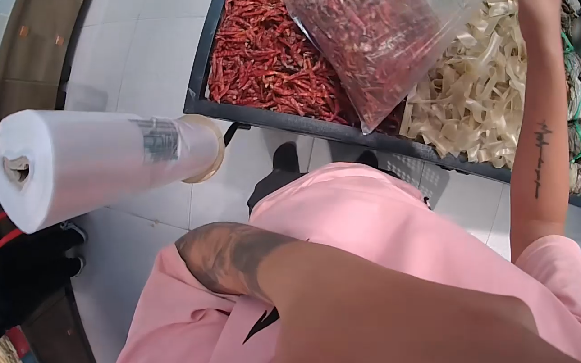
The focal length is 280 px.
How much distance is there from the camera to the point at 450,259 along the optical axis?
0.647 ft

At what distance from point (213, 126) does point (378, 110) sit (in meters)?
0.263

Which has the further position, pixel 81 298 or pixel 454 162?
pixel 81 298

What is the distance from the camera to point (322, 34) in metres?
0.378

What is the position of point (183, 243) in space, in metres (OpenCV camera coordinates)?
(-0.102, 0.058, 0.242)

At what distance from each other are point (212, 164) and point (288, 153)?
1023 mm

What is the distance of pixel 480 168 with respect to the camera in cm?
49.7

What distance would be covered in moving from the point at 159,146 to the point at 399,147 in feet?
1.381

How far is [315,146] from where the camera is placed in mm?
1377

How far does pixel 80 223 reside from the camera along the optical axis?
5.087 feet

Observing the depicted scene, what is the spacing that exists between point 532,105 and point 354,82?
0.863 ft

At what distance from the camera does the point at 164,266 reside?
24.5 cm

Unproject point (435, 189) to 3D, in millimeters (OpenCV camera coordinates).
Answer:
(803, 42, 1383)

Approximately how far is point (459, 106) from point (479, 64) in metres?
0.094

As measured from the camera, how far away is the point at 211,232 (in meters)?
0.218

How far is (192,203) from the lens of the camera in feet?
4.848

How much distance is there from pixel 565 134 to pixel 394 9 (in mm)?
277

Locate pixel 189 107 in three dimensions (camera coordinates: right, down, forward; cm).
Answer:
(-19.9, -14.4, 50.2)

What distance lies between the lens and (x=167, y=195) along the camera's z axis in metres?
1.475

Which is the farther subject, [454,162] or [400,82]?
[454,162]
